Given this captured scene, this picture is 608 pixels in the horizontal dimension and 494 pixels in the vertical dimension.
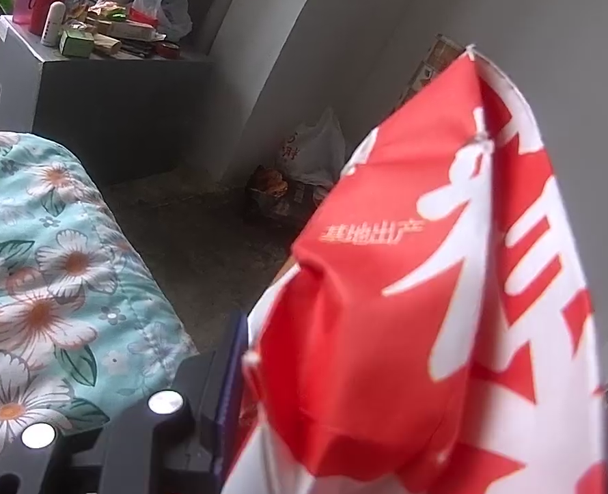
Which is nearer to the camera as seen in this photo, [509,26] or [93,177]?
[93,177]

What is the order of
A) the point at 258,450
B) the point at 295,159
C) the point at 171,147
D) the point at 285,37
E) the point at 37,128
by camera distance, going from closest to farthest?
the point at 258,450
the point at 37,128
the point at 285,37
the point at 171,147
the point at 295,159

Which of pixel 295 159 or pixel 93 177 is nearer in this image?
pixel 93 177

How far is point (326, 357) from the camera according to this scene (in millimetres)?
72

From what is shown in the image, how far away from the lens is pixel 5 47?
79.9cm

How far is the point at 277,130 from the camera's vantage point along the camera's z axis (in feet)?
4.644

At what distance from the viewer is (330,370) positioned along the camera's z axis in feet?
0.228

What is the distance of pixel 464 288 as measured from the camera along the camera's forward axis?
2.74 inches

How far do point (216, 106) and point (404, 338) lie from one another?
4.505ft

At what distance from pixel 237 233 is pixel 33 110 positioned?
696mm

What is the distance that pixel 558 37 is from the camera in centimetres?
119.4

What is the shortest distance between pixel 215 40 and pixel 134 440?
1.427 metres

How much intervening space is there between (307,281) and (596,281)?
169.7 centimetres

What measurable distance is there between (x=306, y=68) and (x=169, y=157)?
536mm

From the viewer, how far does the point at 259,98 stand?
4.081 feet

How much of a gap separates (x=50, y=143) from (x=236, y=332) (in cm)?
40.8

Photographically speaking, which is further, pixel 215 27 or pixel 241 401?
pixel 215 27

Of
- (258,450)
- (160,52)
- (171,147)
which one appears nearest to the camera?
(258,450)

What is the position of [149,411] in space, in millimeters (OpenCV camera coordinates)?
(-29, 32, 74)

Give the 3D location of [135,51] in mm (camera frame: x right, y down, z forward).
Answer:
(-428, -496, 935)

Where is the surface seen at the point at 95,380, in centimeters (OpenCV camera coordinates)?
(-13.1, 8.7, 23.6)

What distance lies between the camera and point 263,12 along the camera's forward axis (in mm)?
1155

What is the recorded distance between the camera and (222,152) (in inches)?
53.15
